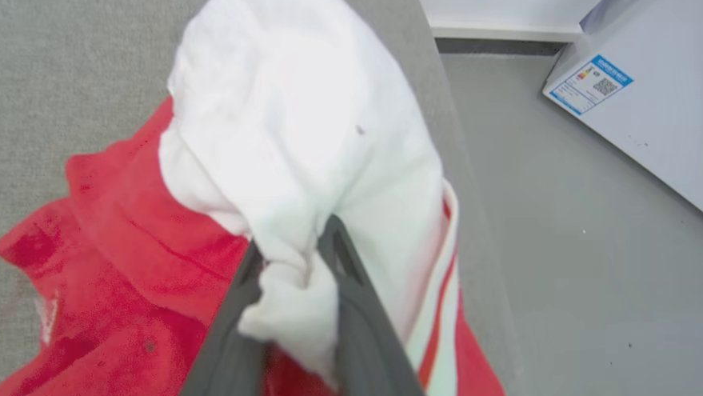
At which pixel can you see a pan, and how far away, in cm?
I can't answer that: there isn't a pan in the photo.

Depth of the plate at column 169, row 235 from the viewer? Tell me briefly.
I can't spot any plate.

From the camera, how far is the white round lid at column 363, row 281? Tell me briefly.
I'd need a view that shows the white round lid, and this one doesn't.

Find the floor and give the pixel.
column 586, row 280

